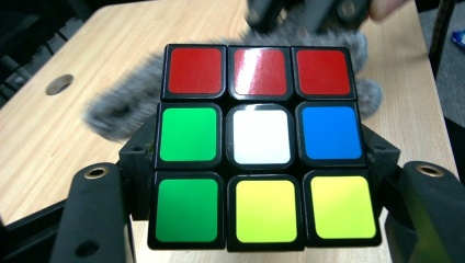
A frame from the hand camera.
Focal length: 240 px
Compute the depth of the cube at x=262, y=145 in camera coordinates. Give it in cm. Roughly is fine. approximately 7 centimeters
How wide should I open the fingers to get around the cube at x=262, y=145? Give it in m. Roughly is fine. approximately 0.02 meters
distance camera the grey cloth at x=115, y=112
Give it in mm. approximately 112 millimeters
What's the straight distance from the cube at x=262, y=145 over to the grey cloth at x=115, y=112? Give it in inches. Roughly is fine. approximately 3 inches
